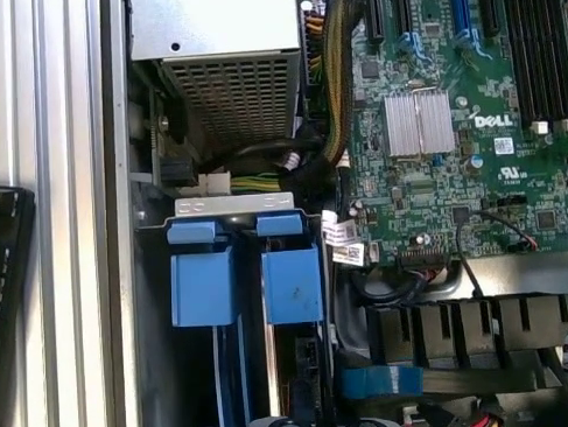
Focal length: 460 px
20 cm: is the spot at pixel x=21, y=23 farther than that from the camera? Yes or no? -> yes
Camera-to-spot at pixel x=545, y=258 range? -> Looks like 31.9 cm.
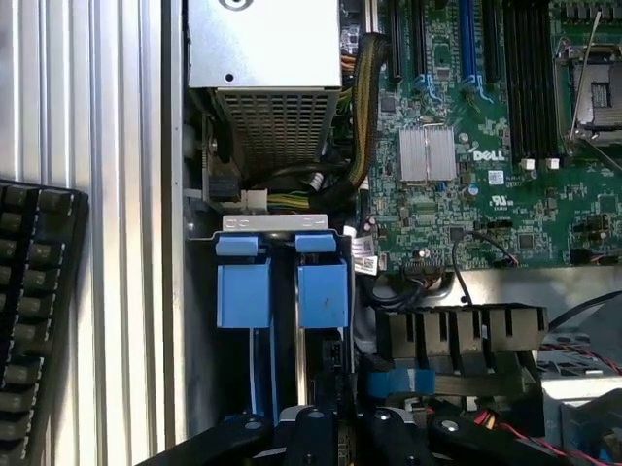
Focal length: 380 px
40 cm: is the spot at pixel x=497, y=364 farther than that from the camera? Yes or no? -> no
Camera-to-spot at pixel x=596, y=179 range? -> Looks like 31.3 cm.
